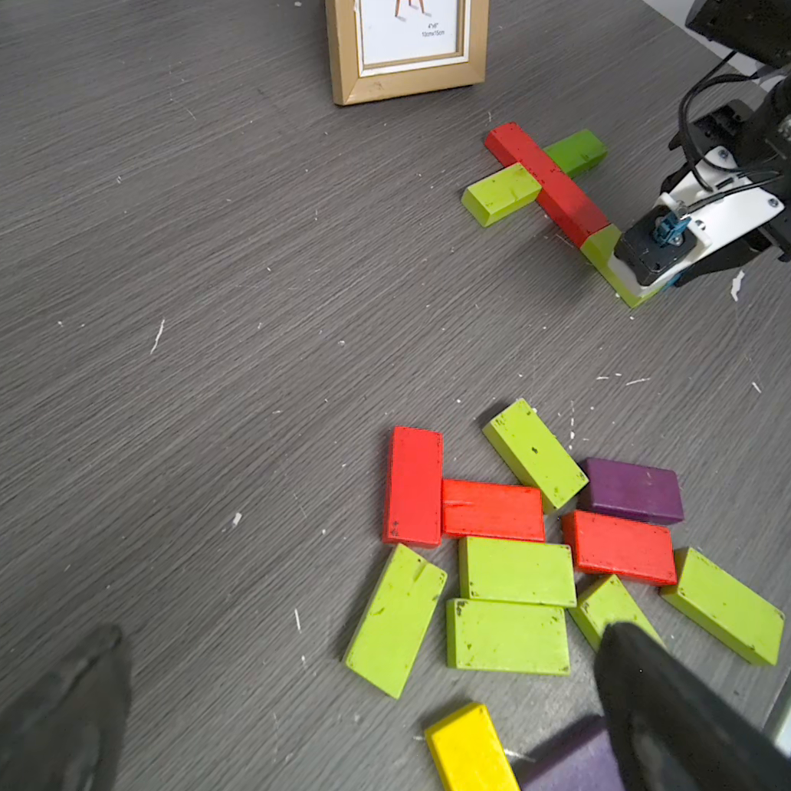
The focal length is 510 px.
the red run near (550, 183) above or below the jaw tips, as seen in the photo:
above
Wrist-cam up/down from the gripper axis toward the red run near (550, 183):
up
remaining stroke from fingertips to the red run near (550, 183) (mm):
370
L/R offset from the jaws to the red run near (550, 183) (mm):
right 157
